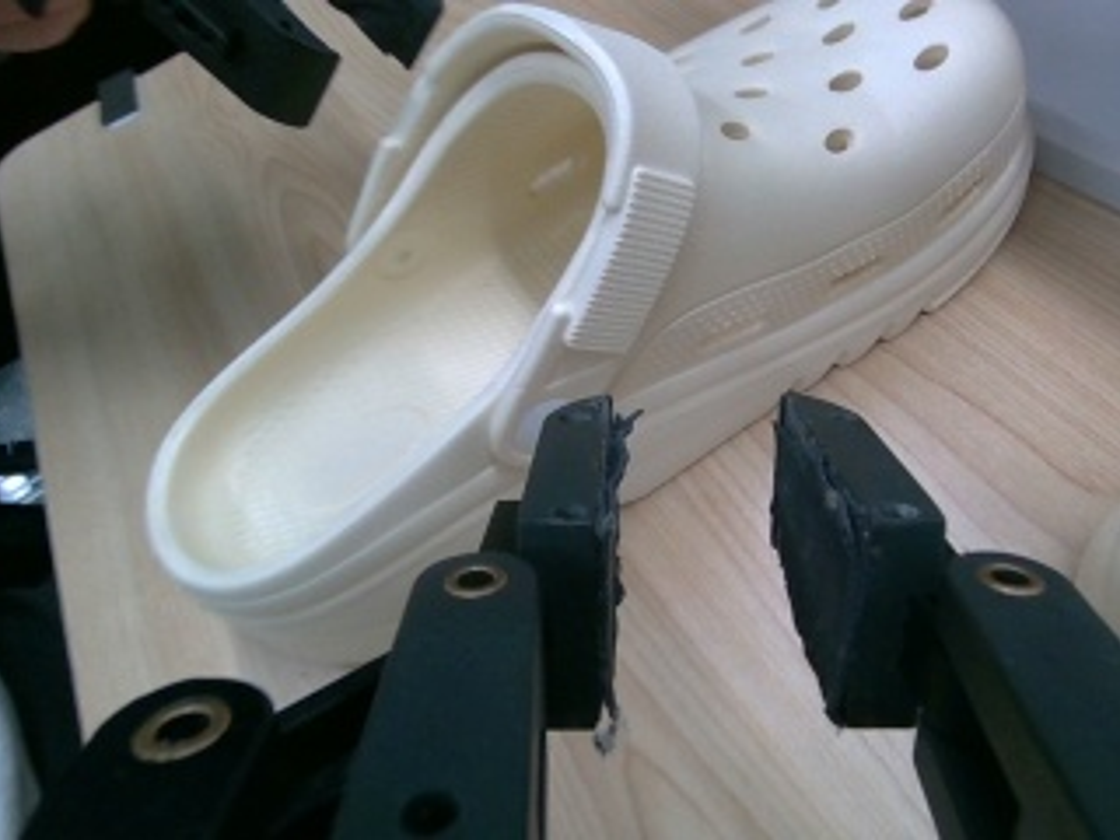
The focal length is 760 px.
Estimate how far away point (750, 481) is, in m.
0.209
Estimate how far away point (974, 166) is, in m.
0.194
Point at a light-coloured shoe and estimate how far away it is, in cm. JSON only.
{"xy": [656, 225], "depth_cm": 14.6}
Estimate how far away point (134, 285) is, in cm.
31.9
